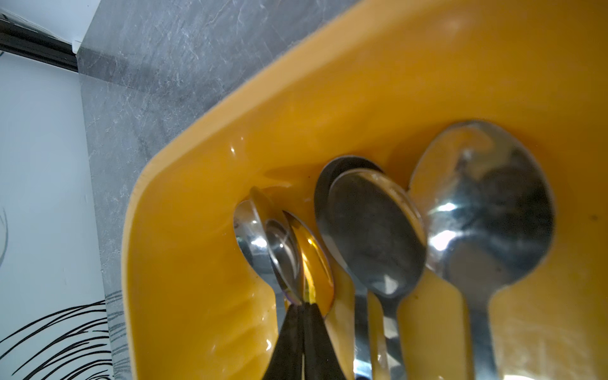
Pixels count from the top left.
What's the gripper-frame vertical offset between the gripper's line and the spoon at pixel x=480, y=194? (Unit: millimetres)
Should be 59 millimetres up.
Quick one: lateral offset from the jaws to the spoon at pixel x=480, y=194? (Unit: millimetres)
Best guess: 52 millimetres to the right.
